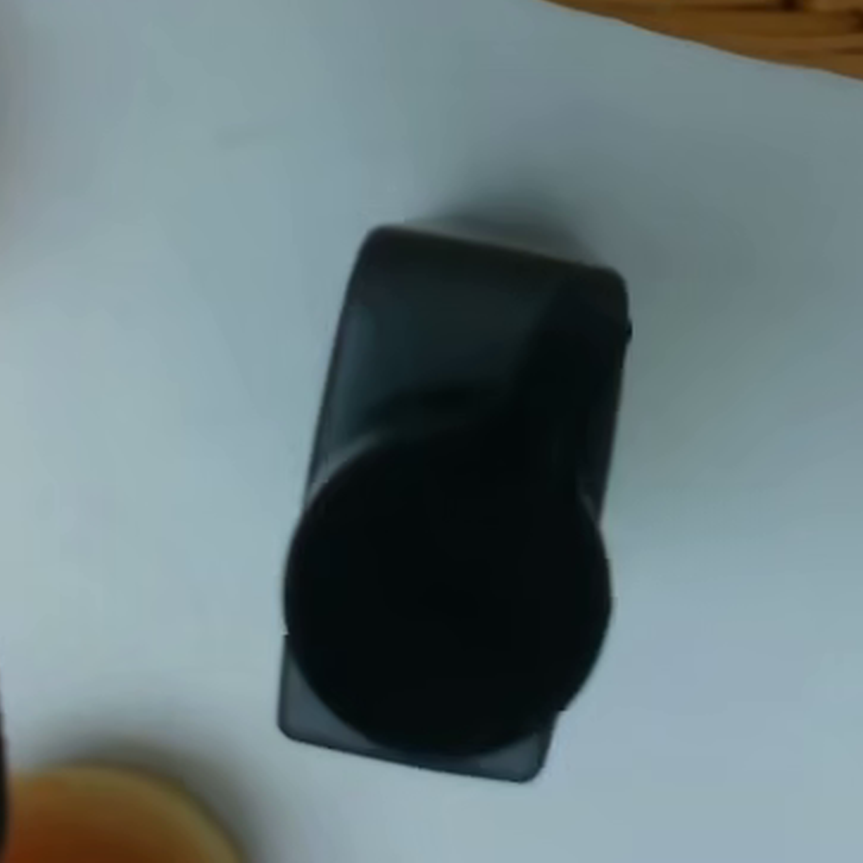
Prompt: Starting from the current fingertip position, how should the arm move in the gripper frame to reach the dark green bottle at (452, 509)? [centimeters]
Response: 0.7 centimetres left / 0.1 centimetres up / 2.4 centimetres forward

